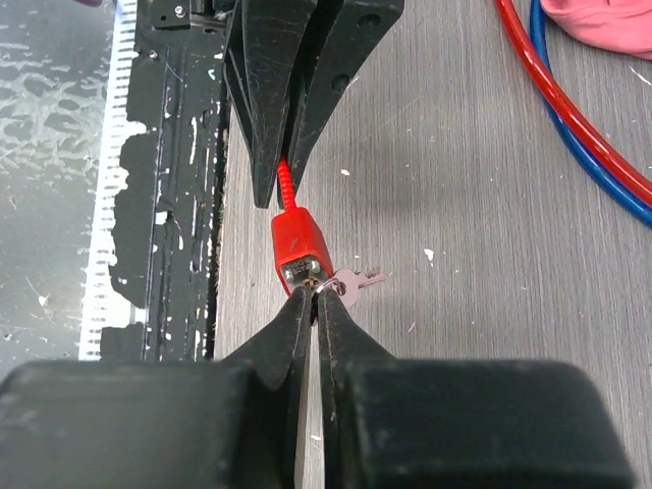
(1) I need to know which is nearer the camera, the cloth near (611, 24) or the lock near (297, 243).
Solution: The lock is closest.
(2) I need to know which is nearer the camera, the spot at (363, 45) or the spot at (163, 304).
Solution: The spot at (363, 45) is closest.
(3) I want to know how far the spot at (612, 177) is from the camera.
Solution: Its depth is about 32.5 cm.
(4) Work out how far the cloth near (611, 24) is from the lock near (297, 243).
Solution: It comes to 37.1 cm.
